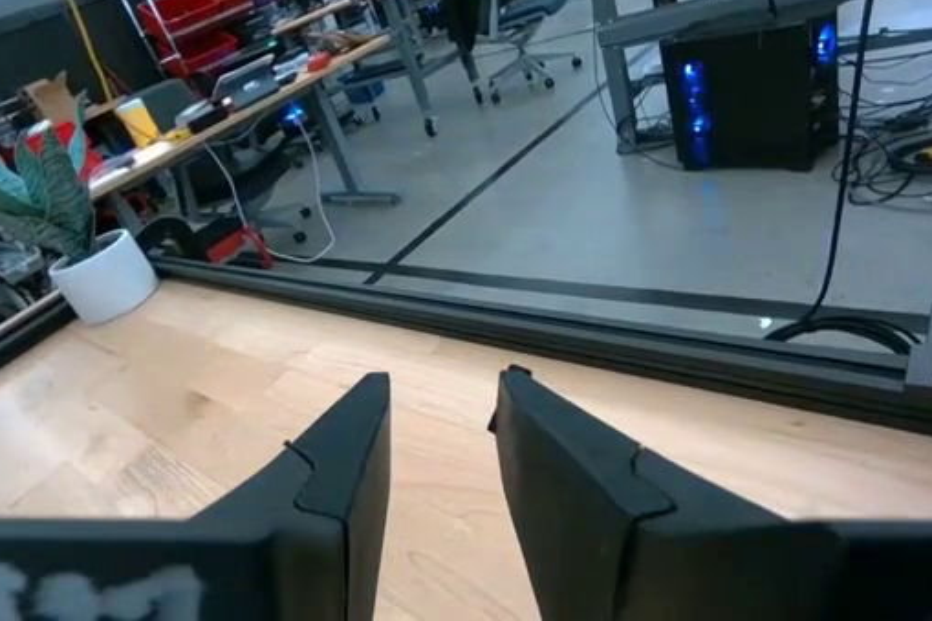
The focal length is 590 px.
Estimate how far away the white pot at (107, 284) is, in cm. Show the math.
Actual size ≈ 9.5 cm
Edges: (68, 300), (144, 256)
Size in the image = √((144 - 68)² + (300 - 256)²) = 88 px
Distance = focal length · actual size / size in the image = 590 · 9.5 / 88 = 63.7 cm
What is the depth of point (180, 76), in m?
4.791
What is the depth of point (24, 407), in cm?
55.7
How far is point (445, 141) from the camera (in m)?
3.673
